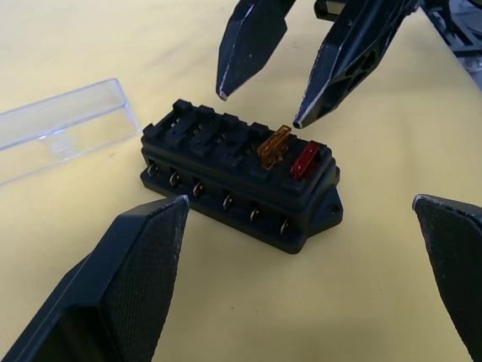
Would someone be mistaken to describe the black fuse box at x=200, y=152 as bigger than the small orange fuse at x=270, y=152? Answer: No
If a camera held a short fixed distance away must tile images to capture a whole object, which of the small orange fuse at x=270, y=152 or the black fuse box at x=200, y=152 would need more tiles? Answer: The black fuse box
